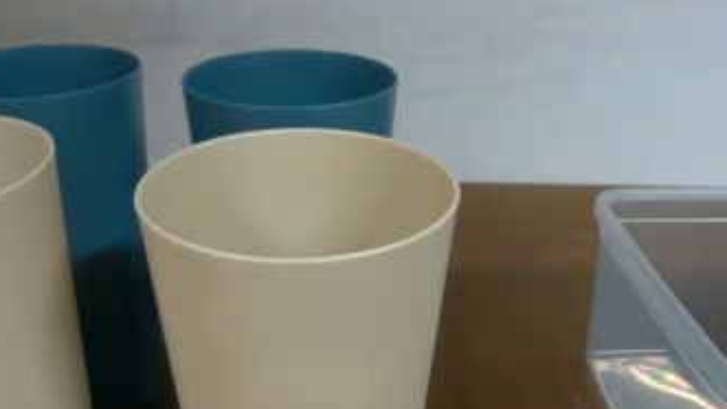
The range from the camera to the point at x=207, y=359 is 7.3 inches.
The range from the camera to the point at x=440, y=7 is 22.9 inches.
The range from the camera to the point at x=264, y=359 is 7.1 inches.
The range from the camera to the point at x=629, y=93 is 24.1 inches.
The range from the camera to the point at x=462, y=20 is 23.1 inches.
